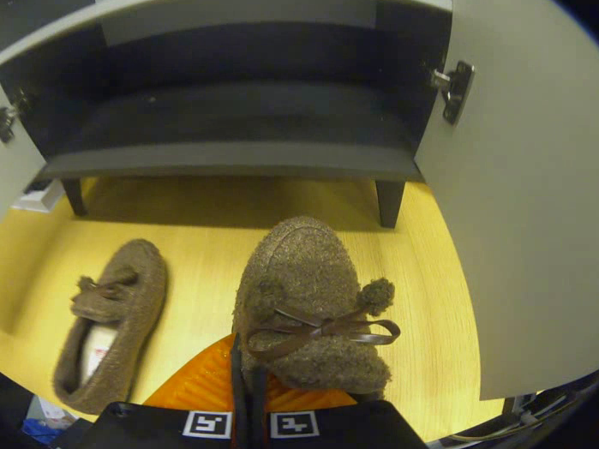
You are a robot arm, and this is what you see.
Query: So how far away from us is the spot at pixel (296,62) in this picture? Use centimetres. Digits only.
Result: 36.2
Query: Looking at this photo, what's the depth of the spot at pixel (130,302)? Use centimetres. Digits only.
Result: 21.0
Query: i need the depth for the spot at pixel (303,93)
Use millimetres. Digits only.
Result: 354
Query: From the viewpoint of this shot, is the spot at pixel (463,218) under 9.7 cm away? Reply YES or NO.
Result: NO
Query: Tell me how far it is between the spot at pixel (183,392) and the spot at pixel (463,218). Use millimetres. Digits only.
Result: 220
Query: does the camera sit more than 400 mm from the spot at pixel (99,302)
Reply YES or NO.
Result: NO
